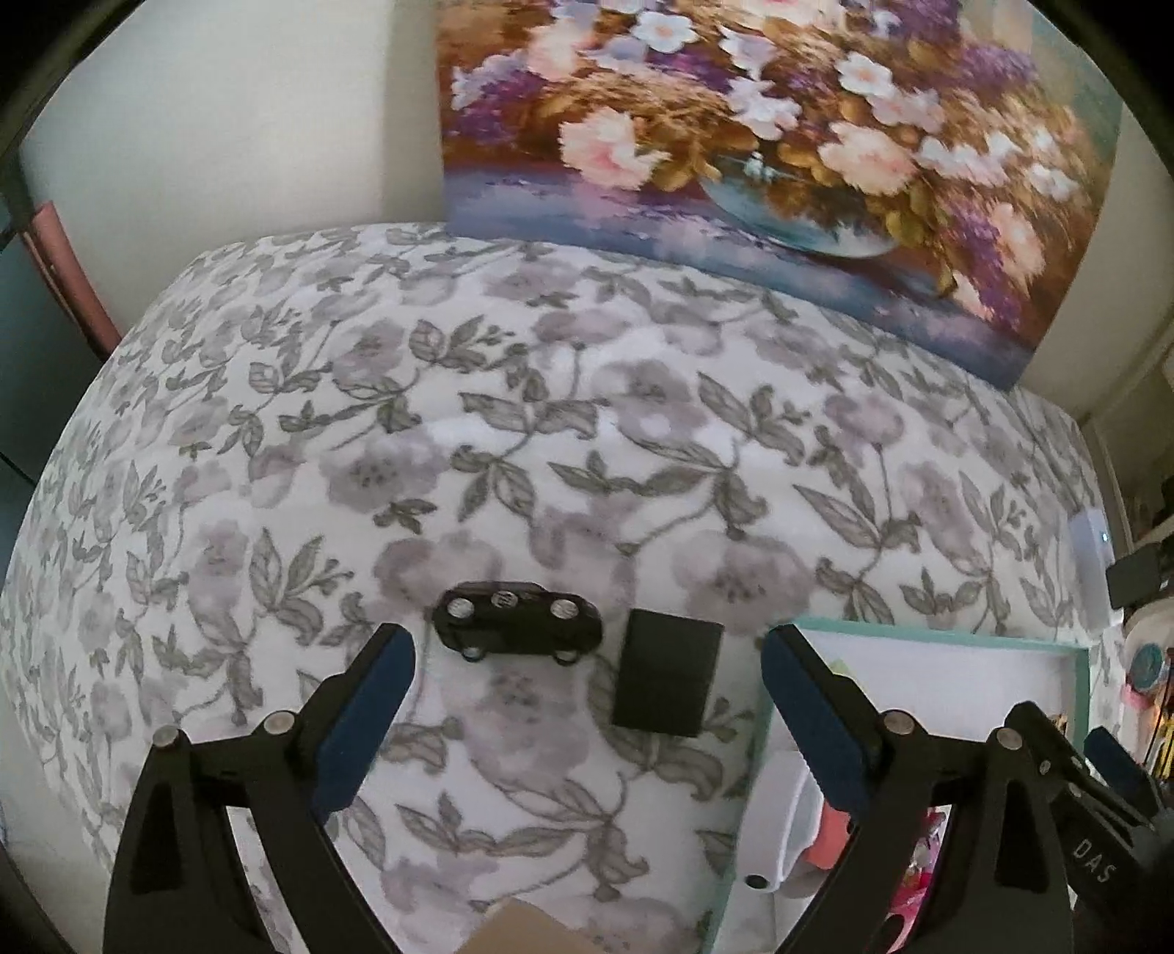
Let me know the depth of the flower painting at <771, 147>.
a) 23 centimetres
b) 14 centimetres
c) 38 centimetres
Answer: a) 23 centimetres
How long is the black toy car at <518, 628>, as best you can tell?
a) 7 centimetres
b) 4 centimetres
Answer: a) 7 centimetres
How far off is the black charger block at <665, 679> from whoever took this picture?
a) 33 centimetres
b) 17 centimetres
Answer: b) 17 centimetres
What distance separates the tray at <918, 639> from the camera?
a) 18 centimetres
b) 10 centimetres
Answer: a) 18 centimetres
